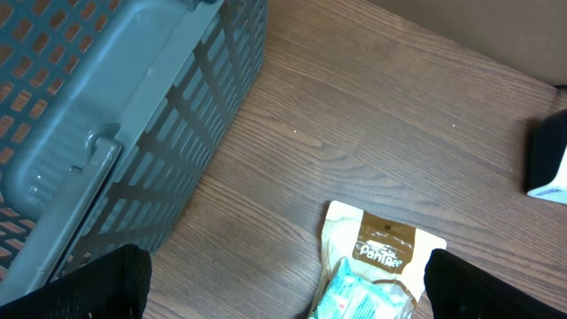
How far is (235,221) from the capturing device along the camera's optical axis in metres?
0.399

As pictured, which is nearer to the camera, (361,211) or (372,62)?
(361,211)

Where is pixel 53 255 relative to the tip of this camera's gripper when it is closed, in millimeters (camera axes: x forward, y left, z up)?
(32, 102, -9)

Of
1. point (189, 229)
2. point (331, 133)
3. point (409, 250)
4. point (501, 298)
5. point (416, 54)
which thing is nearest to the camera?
point (501, 298)

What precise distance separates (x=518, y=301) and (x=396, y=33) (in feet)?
1.593

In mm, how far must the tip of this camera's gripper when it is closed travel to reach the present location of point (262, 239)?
310

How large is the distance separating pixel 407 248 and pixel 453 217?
103mm

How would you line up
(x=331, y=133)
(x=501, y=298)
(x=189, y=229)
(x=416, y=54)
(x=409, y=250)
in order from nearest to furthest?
(x=501, y=298), (x=409, y=250), (x=189, y=229), (x=331, y=133), (x=416, y=54)

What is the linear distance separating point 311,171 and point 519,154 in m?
0.311

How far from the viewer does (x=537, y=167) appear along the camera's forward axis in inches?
15.45

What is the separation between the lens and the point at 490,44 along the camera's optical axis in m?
0.439

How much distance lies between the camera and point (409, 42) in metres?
0.460

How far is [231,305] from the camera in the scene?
377 mm

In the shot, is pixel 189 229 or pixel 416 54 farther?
pixel 416 54

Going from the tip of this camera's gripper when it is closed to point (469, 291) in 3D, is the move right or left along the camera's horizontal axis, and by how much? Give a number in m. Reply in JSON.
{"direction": "right", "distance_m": 0.049}

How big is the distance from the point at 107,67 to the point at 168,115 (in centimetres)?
31.4

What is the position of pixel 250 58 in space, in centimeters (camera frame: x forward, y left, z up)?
(31.9, 3.8, 11.2)

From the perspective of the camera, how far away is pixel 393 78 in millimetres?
447

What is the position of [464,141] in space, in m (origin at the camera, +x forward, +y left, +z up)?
(0.426, -0.269, 0.028)

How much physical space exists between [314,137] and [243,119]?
110 mm

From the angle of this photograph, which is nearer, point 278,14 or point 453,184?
point 453,184

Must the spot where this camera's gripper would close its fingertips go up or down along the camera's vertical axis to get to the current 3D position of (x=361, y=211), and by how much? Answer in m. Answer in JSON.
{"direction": "down", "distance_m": 0.034}

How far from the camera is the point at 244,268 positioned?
38.6 cm

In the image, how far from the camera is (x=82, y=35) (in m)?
0.395

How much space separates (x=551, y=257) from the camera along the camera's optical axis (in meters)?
0.392

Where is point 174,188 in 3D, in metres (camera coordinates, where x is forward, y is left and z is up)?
(0.287, 0.110, -0.028)

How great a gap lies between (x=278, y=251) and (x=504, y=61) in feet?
1.497
